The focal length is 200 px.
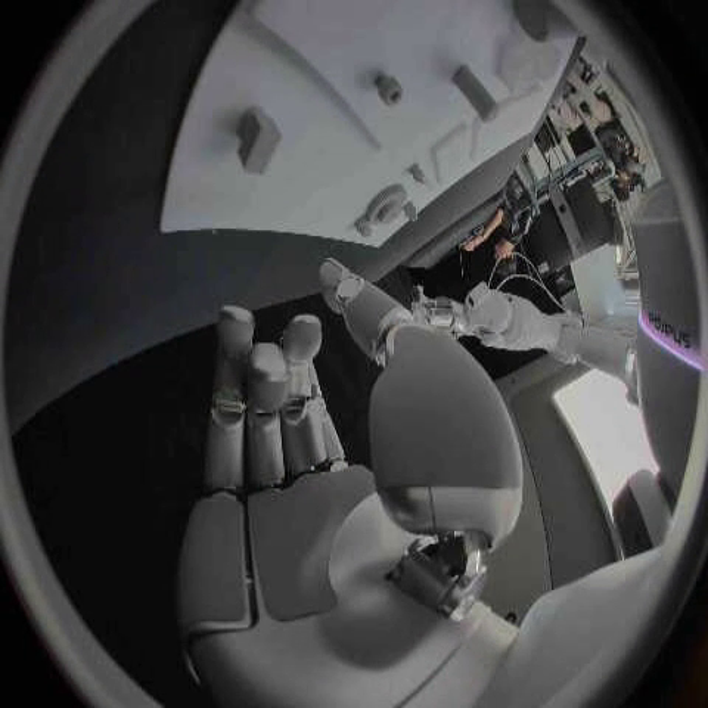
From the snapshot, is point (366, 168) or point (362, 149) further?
point (366, 168)

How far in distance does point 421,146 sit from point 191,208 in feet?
0.72

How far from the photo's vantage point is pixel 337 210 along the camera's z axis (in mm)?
205

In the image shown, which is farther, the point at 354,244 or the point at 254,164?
the point at 354,244

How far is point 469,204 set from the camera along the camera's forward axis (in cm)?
49.3

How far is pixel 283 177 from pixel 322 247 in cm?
15.3

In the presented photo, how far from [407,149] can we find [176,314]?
0.29m

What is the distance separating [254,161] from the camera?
72 mm

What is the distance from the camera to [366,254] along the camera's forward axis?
0.43 meters

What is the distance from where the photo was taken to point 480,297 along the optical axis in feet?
1.51

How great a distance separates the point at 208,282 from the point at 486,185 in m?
0.64

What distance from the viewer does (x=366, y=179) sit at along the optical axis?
179 millimetres

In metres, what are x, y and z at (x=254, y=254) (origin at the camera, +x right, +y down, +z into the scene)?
(-0.101, -0.086, 0.191)

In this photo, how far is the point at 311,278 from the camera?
35.9cm

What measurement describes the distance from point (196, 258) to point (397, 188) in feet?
0.77

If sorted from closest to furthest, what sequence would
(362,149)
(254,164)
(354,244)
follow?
(254,164) → (362,149) → (354,244)

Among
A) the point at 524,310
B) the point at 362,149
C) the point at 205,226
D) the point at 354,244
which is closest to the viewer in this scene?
the point at 205,226

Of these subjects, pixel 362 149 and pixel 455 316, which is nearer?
pixel 362 149

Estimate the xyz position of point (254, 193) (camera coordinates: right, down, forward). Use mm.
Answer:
(-68, -93, 117)

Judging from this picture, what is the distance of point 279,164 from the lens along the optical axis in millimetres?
108

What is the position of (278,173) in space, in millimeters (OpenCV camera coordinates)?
(-50, -103, 114)

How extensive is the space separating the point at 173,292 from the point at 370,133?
20.4 centimetres

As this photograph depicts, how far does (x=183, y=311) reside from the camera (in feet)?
0.58
